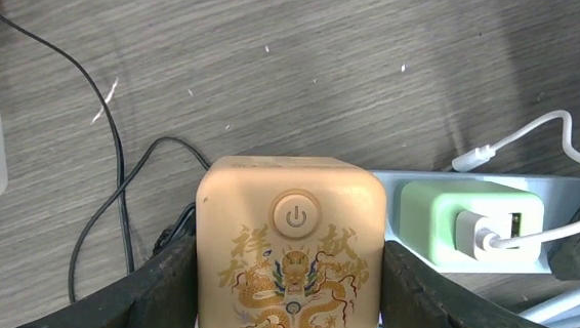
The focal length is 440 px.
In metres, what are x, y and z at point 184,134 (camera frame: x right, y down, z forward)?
(-0.052, -0.014, 0.221)

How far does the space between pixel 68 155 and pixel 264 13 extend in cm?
11.9

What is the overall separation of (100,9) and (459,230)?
0.629 feet

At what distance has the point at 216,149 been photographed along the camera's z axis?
221 mm

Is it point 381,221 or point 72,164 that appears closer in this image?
point 381,221

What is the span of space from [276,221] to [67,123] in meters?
0.147

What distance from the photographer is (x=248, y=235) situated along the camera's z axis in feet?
0.411

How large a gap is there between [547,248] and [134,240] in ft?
0.630

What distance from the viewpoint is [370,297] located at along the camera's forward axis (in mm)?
131

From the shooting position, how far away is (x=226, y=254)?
0.125 m

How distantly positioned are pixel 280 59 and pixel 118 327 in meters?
0.166

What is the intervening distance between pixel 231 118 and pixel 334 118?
5.1 centimetres

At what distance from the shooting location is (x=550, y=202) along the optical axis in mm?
197

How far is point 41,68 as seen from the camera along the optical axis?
0.220m

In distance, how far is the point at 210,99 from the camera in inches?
8.69

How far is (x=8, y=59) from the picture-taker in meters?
0.220

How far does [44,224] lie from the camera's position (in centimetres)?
22.1

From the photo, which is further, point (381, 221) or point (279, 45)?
point (279, 45)

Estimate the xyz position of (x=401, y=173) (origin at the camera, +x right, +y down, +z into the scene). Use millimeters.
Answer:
(48, 4, 191)

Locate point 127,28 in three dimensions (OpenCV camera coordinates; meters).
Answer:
(-0.079, -0.065, 0.220)

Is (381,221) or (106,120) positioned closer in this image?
(381,221)
